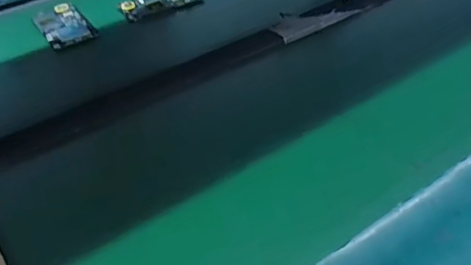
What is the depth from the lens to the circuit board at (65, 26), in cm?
74.1
